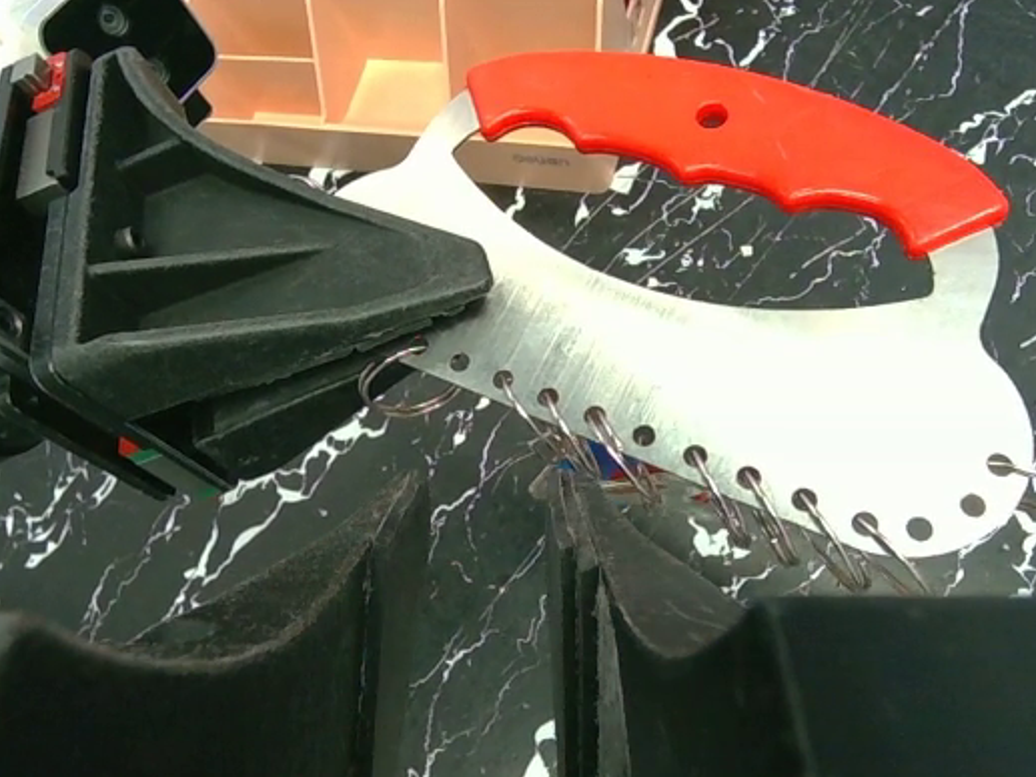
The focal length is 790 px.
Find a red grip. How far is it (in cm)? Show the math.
Pixel: (800, 147)
Edge pixels: (479, 66), (1006, 212)
Apparent span = sqrt((1006 - 479)^2 + (212 - 66)^2) = 547 px
Physical span ≈ 11.4 cm
Distance from the camera = focal length * physical span / apparent span = 790 * 11.4 / 547 = 16.5 cm
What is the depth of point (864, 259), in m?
0.378
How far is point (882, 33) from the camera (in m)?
0.416
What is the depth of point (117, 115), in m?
0.184
